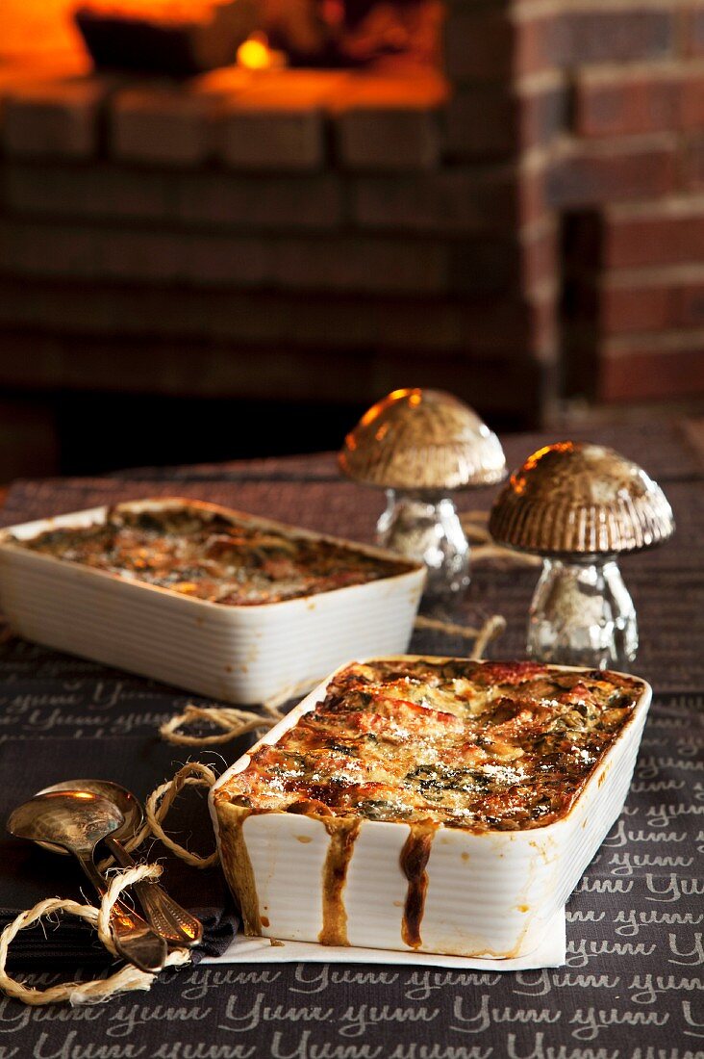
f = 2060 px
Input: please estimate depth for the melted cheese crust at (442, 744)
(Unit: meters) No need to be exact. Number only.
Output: 0.91
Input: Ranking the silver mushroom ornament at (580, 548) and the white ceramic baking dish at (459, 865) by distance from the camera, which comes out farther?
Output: silver mushroom ornament
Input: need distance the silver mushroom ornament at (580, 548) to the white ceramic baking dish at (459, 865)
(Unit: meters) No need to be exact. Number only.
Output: 0.24
